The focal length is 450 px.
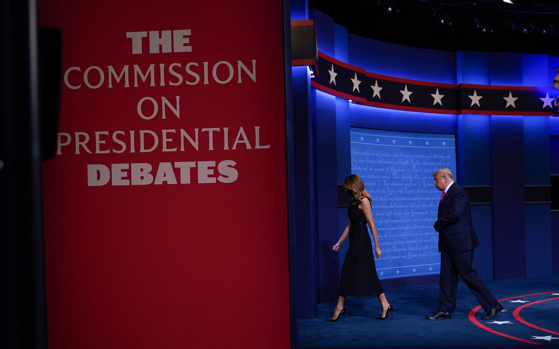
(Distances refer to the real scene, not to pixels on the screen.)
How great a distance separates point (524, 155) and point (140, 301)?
27.6 feet

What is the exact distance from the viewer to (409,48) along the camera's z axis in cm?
791

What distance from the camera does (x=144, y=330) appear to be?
136 centimetres

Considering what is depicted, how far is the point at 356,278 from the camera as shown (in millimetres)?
4914

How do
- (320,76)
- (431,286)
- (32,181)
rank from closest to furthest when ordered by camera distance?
(32,181) < (320,76) < (431,286)

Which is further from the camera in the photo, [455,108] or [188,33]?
[455,108]

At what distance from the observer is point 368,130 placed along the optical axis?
291 inches

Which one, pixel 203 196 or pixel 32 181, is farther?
pixel 203 196

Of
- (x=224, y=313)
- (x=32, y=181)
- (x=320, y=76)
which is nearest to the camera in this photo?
(x=32, y=181)

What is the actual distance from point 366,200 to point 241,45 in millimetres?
3937

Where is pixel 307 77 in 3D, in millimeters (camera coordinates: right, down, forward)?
(331, -1140, 5273)

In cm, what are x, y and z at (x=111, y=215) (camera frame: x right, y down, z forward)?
(-51, 12, 137)

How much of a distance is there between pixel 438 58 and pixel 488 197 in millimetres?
2640

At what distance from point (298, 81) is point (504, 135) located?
187 inches

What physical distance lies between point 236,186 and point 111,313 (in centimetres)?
54

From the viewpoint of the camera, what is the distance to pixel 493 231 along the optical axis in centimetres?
798

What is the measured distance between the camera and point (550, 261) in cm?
827

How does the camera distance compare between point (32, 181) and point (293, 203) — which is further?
point (293, 203)

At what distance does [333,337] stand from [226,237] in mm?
3337

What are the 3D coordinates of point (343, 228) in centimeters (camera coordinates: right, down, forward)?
(96, 81, 675)

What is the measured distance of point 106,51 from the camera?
139 centimetres

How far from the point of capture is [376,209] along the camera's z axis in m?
7.27

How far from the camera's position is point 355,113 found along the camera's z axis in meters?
7.17
